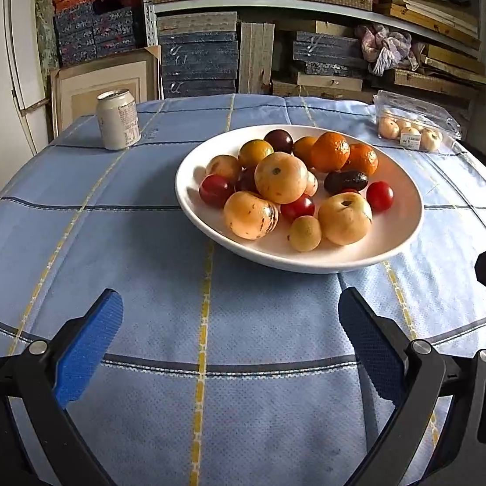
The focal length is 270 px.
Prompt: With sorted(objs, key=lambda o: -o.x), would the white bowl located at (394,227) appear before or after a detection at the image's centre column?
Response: before

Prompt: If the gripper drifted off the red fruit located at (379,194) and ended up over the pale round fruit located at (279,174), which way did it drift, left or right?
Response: left

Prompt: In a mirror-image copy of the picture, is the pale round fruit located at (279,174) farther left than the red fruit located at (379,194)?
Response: no

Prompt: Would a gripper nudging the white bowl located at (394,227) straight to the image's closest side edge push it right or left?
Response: right

